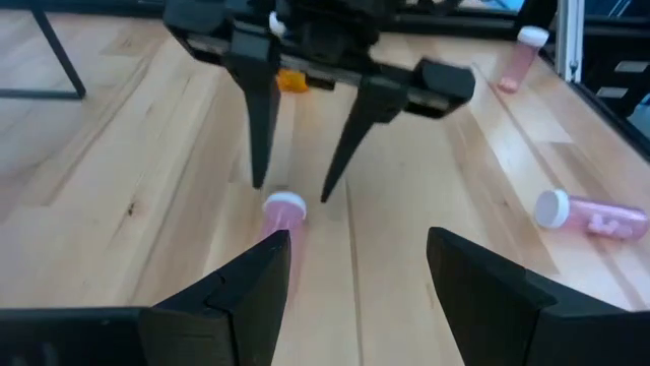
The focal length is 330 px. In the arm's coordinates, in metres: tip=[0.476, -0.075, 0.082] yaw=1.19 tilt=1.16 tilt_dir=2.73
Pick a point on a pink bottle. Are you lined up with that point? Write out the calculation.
Pink bottle: at (565, 211)
Going straight down, the gripper lands at: (335, 344)
Gap right in the picture ≈ 0.152 m
Gap up in the picture ≈ 0.080 m
Picture right, in the arm's axes = (cos(yaw), sin(yaw)) = (cos(1.19), sin(1.19)) = (0.372, 0.928)
Picture up, in the arm's axes = (-sin(yaw), cos(yaw)) = (-0.928, 0.372)
Move = gap right · picture right + gap up · picture up = 0.152 · (0.372, 0.928) + 0.080 · (-0.928, 0.372) = (-0.018, 0.171) m
Target = tip + move = (0.476, -0.075) + (-0.018, 0.171) = (0.458, 0.096) m
Length of the move = √((-0.018)² + 0.171²) = 0.172 m
Lined up (within 0.02 m)? 0.172 ≥ 0.02, so no
